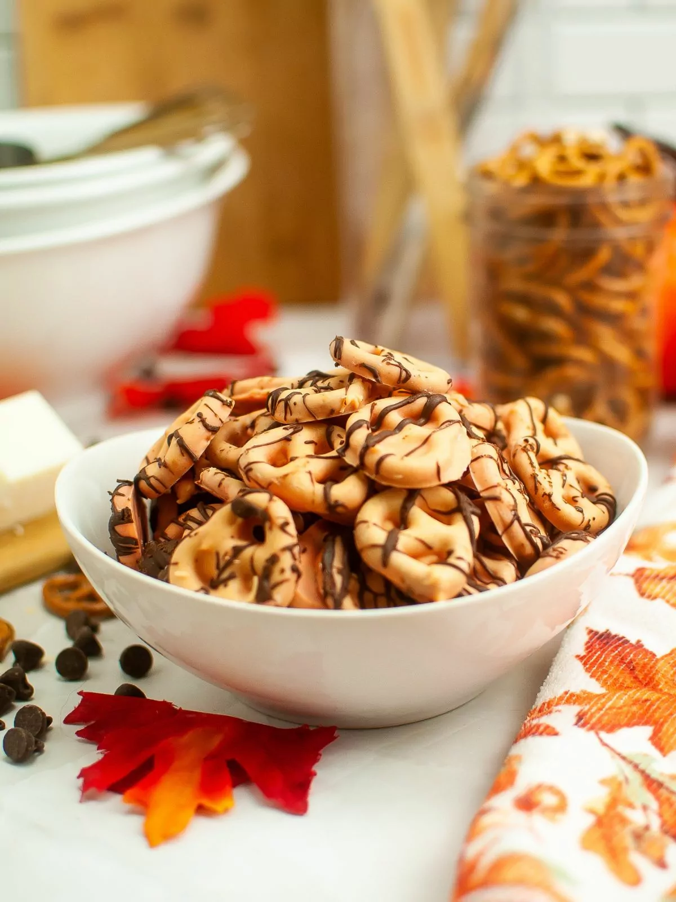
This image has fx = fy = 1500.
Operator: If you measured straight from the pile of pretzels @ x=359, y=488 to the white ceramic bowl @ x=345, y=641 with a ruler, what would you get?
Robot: My estimate is 4.7 centimeters.
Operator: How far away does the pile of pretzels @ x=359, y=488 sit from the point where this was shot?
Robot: About 41.9 centimeters.
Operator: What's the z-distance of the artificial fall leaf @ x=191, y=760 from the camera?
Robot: I'd estimate 42.8 centimeters.
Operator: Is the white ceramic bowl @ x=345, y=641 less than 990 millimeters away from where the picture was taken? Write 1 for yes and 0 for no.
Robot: 1
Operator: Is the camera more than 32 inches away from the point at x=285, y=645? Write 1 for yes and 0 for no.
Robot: 0
